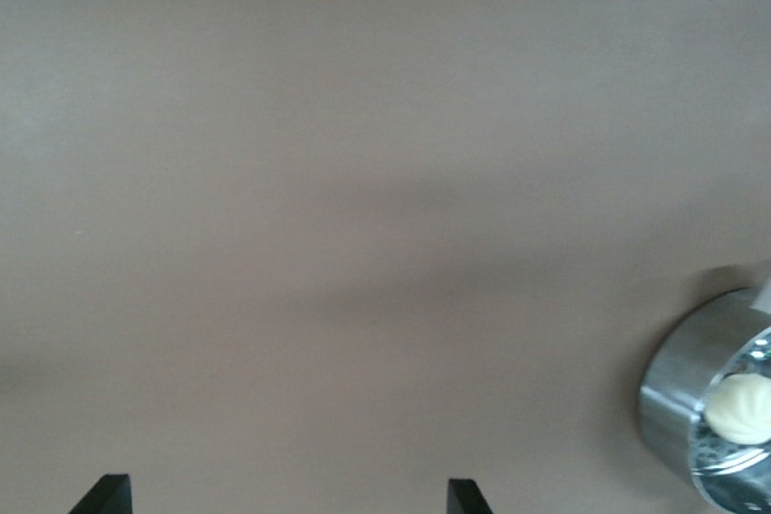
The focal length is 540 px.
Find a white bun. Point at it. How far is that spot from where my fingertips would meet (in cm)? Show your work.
Where the fingertips would meet: at (294, 491), depth ≈ 16.4 cm
White bun: at (739, 407), depth ≈ 57.4 cm
Ahead = object depth - fingertip depth = 57.4 - 16.4 = 41.0 cm
Right of the fingertips ≈ 45.3 cm
Down from the fingertips ≈ 6.2 cm
Straight-line distance = √(ahead² + right² + down²) = √(41.0² + 45.3² + 6.2²) = 61.4 cm
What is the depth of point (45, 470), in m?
0.518
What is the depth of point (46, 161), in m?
0.440
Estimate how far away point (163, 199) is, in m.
0.462
